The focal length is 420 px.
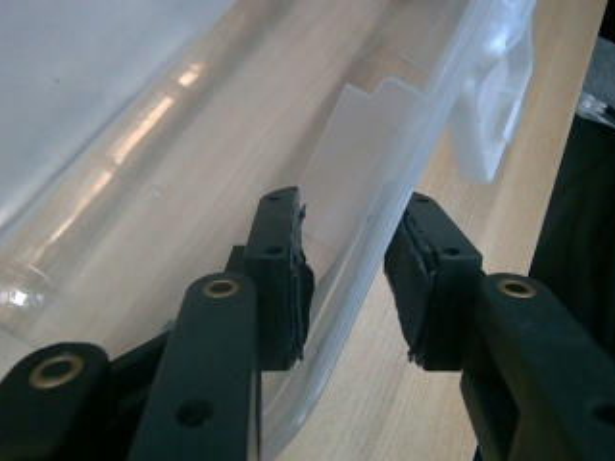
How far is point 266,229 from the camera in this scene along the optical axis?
0.295 feet

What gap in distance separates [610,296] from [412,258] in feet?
0.707

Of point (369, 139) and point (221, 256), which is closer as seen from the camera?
point (369, 139)

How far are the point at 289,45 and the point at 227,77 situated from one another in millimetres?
40

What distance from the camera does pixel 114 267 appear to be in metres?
0.164

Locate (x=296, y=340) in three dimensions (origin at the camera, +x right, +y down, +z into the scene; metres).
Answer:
(-0.002, 0.022, 0.084)

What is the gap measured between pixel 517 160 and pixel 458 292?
179 millimetres

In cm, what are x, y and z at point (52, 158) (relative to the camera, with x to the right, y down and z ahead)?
(-10.6, -3.0, 17.4)

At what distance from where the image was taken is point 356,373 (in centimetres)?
17.1

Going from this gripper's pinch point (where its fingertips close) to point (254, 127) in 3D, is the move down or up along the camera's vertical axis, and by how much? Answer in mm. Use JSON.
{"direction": "up", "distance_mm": 44}

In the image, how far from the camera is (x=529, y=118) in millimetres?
239

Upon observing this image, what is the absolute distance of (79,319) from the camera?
0.510ft

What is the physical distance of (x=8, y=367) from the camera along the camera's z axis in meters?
0.146

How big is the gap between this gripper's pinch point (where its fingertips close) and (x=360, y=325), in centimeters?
8.6

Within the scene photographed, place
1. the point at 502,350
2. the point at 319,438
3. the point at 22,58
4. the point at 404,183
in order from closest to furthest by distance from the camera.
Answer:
the point at 502,350
the point at 404,183
the point at 319,438
the point at 22,58

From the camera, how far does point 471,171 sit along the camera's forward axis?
148 mm

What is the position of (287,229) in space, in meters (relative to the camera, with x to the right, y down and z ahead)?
(-0.004, 0.000, 0.089)

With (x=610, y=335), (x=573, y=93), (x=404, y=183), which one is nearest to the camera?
(x=404, y=183)

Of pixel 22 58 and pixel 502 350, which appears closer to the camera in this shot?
pixel 502 350

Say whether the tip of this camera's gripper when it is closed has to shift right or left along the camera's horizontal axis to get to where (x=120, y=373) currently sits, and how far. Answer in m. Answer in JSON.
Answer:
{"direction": "left", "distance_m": 0.036}

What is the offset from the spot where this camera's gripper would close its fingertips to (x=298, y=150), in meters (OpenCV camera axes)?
(-0.010, -0.033, 0.091)

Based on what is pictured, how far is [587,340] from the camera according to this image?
0.200ft

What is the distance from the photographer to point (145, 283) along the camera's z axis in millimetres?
165

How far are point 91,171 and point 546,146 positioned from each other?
23.5 cm

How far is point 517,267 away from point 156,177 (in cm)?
17.5

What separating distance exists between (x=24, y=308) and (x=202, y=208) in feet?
0.246
